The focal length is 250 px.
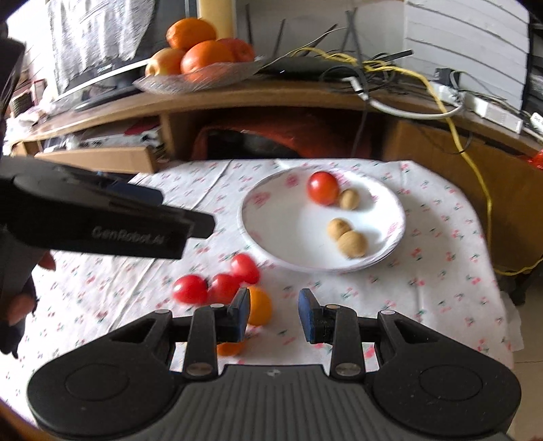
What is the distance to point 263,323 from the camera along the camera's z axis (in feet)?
0.669

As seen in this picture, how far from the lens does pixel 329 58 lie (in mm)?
457

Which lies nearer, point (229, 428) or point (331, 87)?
point (229, 428)

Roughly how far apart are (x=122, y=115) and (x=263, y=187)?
1.053 ft

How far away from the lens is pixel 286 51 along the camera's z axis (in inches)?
22.50

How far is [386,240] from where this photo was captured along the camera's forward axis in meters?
0.244

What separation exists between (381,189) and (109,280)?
1.149ft

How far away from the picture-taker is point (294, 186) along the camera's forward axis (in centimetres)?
33.4

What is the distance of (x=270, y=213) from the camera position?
307 mm

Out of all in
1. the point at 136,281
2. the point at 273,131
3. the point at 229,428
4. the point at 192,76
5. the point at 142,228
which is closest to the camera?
the point at 229,428

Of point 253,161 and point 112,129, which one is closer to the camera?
point 253,161

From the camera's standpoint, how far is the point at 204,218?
169 millimetres

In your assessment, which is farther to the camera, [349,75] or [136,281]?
[349,75]

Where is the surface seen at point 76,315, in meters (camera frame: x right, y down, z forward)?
(-0.227, 0.092, 0.216)

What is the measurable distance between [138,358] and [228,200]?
307mm

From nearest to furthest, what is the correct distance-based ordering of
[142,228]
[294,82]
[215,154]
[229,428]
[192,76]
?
[229,428] < [142,228] < [192,76] < [294,82] < [215,154]

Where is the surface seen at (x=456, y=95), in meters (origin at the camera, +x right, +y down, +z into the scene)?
(0.342, -0.262, 0.324)

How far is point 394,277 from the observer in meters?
0.236

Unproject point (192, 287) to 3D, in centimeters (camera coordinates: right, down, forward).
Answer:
(-7.4, 4.7, 22.0)

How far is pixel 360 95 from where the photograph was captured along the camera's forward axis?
30.0cm

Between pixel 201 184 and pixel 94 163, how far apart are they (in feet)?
1.109

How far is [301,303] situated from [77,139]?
732 millimetres
